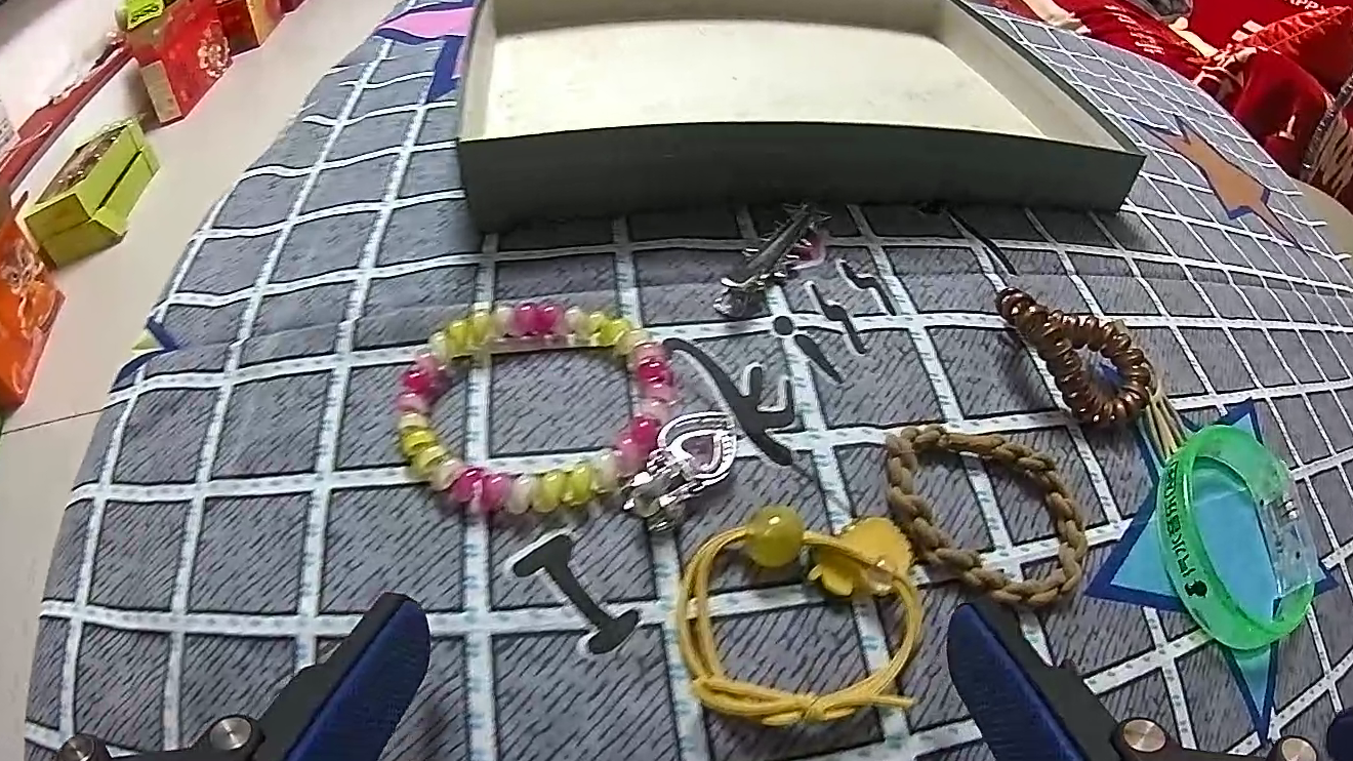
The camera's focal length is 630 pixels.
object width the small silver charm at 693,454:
1.6 cm
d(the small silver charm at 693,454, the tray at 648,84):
19.7 cm
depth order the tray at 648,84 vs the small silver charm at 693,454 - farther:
the tray
